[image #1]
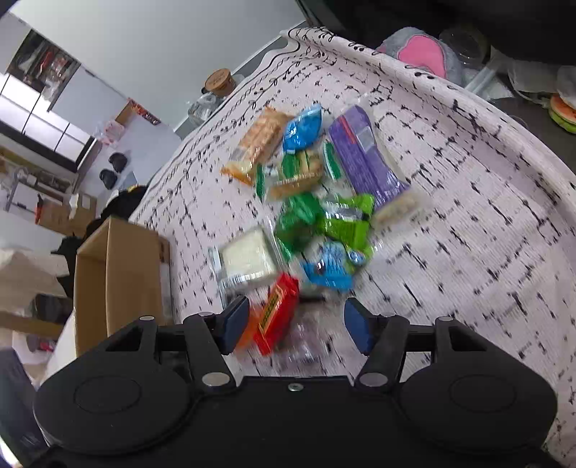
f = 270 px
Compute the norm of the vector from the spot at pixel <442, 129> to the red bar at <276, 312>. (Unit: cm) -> In the real scene, the spot at pixel <442, 129> and the red bar at <276, 312> are separated by 21.7 cm, point to point.
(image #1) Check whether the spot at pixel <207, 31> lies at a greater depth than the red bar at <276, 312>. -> Yes.
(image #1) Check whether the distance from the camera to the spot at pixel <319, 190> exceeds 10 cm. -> Yes.
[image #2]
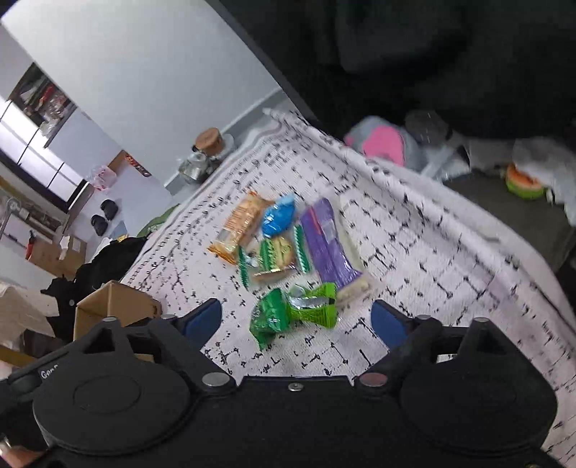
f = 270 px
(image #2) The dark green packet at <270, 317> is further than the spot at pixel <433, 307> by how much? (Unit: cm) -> The depth of the dark green packet at <270, 317> minus the depth of the spot at pixel <433, 307> comes out to 4.3 cm.
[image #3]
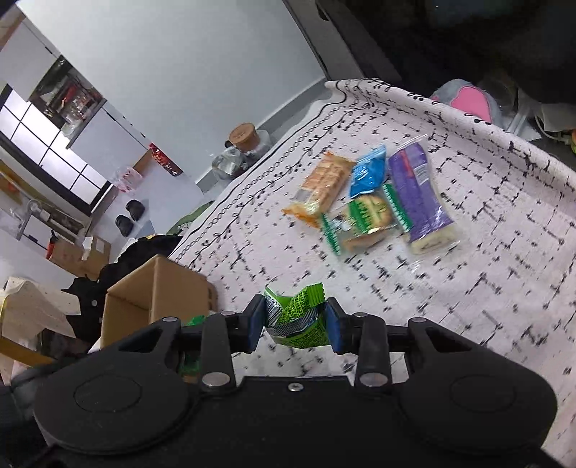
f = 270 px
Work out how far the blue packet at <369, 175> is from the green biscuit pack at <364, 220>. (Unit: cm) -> The direct distance between the blue packet at <369, 175> and the green biscuit pack at <364, 220> works out to 5.3 cm.
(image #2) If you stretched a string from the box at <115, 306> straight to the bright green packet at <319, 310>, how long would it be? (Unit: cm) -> The box at <115, 306> and the bright green packet at <319, 310> are 27.1 cm apart.
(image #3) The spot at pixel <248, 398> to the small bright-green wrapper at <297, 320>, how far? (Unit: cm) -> Measured in 3D, the distance from the spot at pixel <248, 398> to the small bright-green wrapper at <297, 320> is 7.8 cm.
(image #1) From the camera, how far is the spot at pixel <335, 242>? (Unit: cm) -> The depth of the spot at pixel <335, 242> is 21.5 cm.
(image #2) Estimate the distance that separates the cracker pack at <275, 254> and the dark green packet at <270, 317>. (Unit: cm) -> Measured point to point, the cracker pack at <275, 254> and the dark green packet at <270, 317> are 7.3 cm apart.
